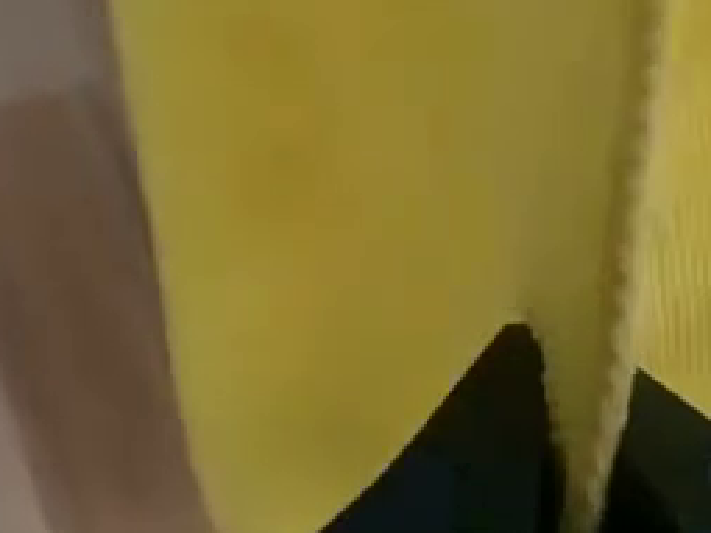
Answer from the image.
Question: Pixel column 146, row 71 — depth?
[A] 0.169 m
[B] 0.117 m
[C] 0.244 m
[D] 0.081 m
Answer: [A]

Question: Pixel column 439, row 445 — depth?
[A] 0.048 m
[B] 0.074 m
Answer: [B]

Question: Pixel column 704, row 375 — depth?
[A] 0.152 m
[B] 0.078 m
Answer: [A]

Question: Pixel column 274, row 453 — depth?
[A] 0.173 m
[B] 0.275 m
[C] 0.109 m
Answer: [A]

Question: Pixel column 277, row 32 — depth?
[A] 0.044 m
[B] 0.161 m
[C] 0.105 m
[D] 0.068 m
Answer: [B]

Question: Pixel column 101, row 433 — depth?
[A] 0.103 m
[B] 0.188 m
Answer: [B]

